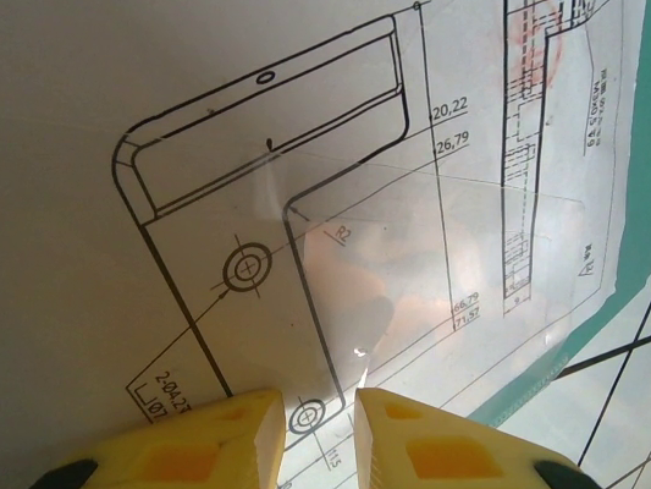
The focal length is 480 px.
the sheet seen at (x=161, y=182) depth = 57 millimetres
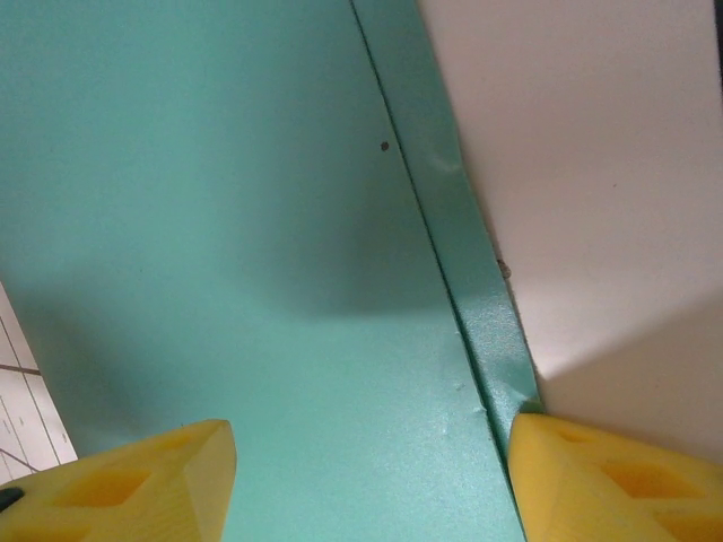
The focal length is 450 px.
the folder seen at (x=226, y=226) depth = 124 millimetres
